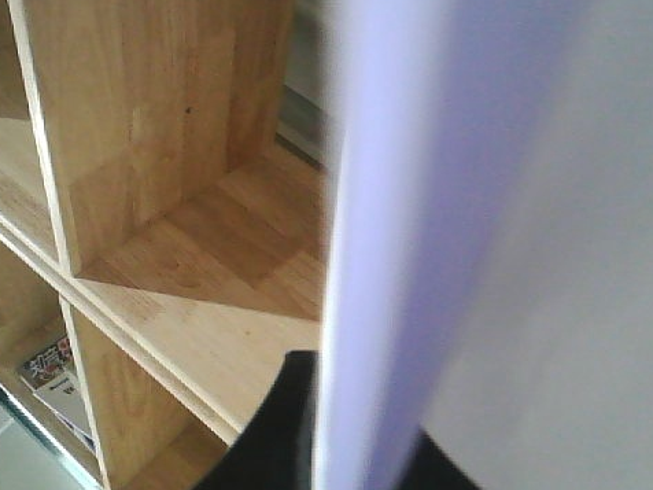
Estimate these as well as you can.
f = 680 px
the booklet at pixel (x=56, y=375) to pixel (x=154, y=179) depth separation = 55.3 cm
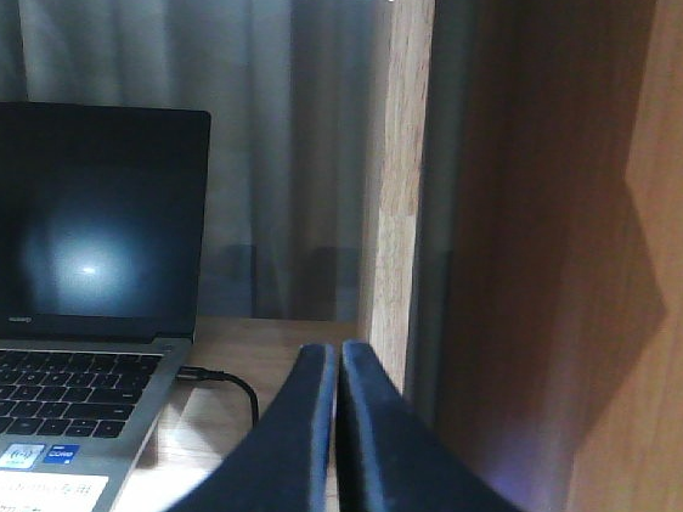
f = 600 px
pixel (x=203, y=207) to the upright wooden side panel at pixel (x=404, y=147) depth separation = 27.5 cm
